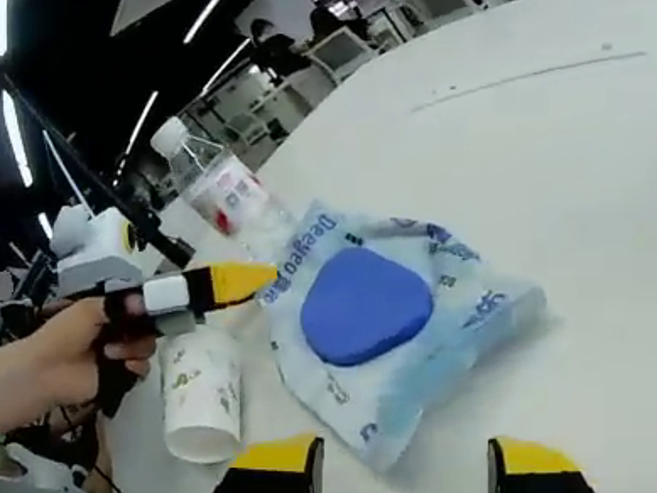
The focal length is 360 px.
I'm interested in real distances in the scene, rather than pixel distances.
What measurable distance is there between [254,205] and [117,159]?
6.159 m

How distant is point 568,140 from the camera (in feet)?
0.647

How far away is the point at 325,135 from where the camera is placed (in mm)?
614

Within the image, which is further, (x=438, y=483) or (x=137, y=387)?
(x=137, y=387)

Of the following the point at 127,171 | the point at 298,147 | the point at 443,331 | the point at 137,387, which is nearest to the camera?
the point at 443,331

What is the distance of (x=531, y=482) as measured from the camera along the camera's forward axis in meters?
0.065

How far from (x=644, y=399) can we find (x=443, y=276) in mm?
120

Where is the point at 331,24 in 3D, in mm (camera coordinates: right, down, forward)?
(-63, -1815, 2512)

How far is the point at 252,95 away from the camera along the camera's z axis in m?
5.201

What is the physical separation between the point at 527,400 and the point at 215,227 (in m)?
0.270

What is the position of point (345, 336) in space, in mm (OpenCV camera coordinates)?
(9, 51, 198)

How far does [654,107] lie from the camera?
6.20 inches

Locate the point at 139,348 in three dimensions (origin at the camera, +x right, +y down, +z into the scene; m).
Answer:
(-0.152, 0.073, 0.244)

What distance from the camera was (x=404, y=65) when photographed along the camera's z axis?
2.225ft

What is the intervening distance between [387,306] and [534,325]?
8.2 centimetres

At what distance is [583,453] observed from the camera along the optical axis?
84 mm

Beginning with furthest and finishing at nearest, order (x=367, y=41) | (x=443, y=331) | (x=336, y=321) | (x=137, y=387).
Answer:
(x=367, y=41) → (x=137, y=387) → (x=336, y=321) → (x=443, y=331)

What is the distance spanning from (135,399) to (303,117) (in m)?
4.095

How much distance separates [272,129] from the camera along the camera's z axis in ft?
14.856

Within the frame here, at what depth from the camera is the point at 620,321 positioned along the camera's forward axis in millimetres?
105

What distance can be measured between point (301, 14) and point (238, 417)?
6165mm

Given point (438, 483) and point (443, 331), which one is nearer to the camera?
point (438, 483)

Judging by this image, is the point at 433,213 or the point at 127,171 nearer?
the point at 433,213
